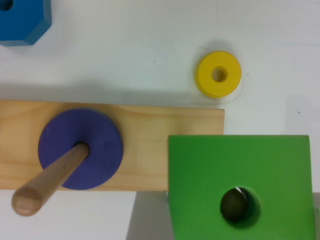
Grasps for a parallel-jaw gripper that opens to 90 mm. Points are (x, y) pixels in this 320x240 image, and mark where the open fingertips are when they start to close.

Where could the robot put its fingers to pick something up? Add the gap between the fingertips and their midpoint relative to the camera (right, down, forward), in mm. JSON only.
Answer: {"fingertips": [[205, 43], [226, 106]], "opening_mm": 69, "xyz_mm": [58, -46, 322]}

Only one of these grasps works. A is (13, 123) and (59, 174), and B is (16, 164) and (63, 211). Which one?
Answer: B

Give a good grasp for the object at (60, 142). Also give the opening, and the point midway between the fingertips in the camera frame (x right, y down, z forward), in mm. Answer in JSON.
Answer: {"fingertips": [[13, 166], [66, 210]], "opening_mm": 36, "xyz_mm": [-64, 37, 165]}

